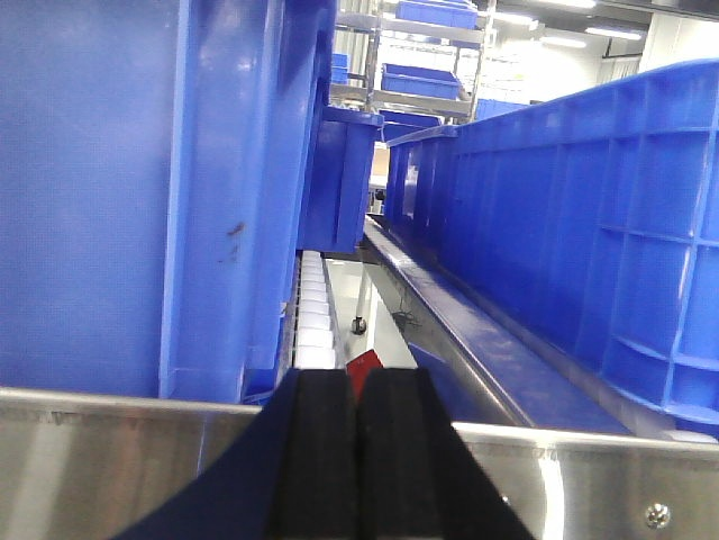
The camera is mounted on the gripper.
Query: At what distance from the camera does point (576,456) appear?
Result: 21.7 centimetres
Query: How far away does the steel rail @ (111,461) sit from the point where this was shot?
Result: 19.8 centimetres
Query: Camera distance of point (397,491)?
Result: 7.3 centimetres
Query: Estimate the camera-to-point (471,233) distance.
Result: 55.4 centimetres
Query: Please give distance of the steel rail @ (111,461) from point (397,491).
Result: 16.0 centimetres
